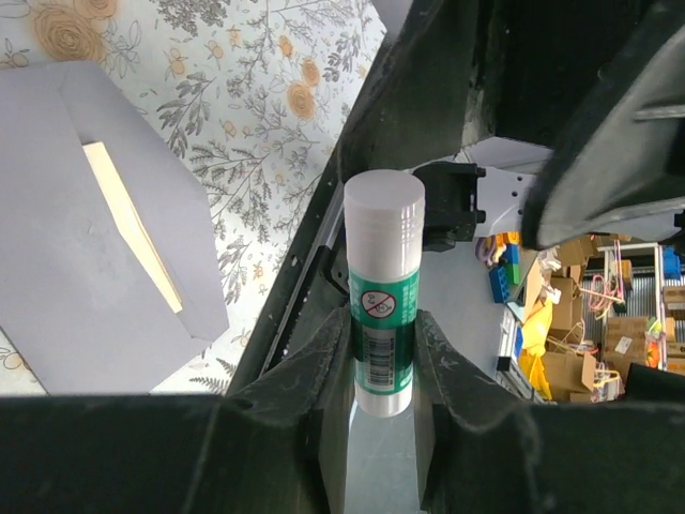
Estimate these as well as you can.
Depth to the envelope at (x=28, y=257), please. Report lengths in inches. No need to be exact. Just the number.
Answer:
12
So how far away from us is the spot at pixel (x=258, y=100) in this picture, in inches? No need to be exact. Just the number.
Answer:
18
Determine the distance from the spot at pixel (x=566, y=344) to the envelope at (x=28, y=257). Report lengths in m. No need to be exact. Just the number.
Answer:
3.51
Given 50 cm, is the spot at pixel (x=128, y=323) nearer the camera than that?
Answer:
yep
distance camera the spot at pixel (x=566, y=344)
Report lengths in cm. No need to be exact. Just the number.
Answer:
322
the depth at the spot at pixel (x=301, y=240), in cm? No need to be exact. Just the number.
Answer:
48
